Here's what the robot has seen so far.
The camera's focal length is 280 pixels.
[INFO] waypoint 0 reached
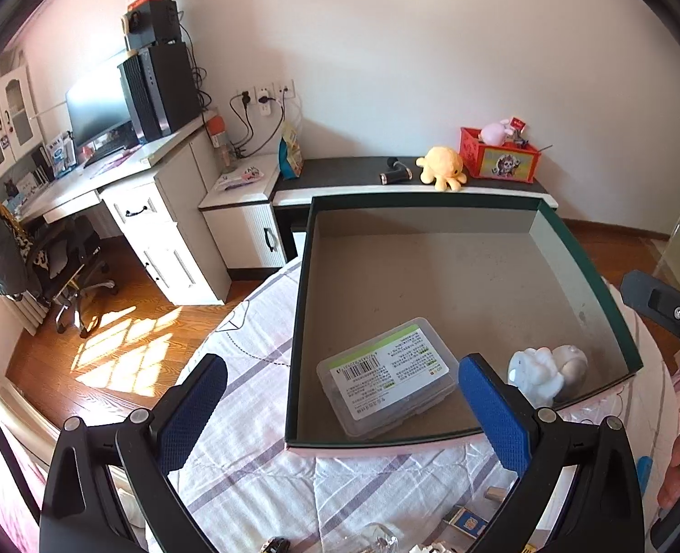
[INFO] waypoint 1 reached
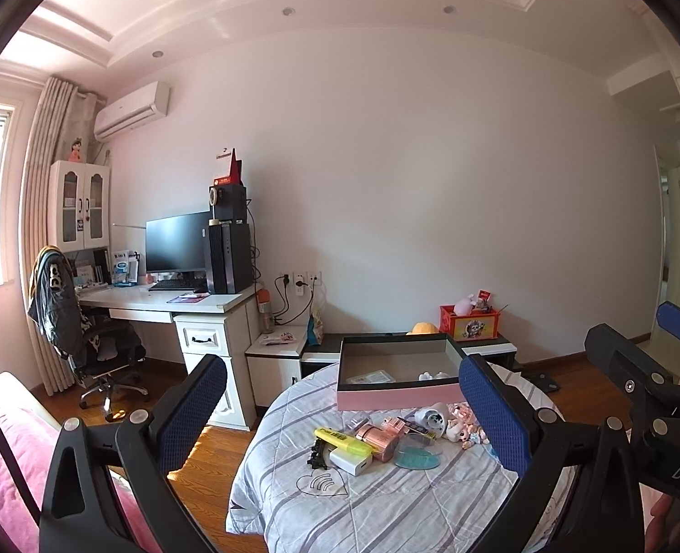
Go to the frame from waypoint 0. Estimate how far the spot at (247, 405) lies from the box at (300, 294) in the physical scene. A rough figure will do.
99 mm
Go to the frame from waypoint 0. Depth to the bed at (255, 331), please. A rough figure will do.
242 mm
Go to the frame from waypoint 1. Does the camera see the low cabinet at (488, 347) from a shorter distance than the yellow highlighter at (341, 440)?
Nope
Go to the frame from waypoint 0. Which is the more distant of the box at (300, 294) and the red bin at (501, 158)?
The red bin
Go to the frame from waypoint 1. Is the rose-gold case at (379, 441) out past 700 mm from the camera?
Nope
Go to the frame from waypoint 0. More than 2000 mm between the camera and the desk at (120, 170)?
Nope
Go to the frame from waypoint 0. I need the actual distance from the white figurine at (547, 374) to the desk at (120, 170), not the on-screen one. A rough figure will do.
1077 mm
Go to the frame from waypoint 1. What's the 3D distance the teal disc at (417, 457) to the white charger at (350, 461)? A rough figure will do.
102 mm
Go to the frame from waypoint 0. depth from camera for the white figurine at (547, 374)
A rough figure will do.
141 mm
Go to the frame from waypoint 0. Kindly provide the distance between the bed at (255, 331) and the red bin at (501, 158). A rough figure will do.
1152 mm
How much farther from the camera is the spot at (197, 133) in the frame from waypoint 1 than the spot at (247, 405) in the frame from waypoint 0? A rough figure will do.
1410 mm
